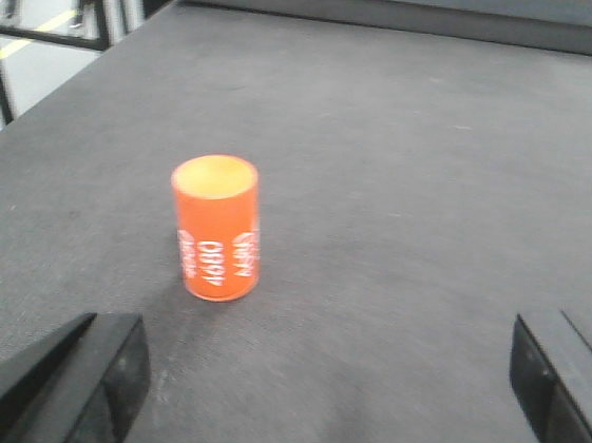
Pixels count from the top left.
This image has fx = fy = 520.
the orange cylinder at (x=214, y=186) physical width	4 centimetres
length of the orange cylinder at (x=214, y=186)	9 centimetres
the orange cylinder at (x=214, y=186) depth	28 centimetres
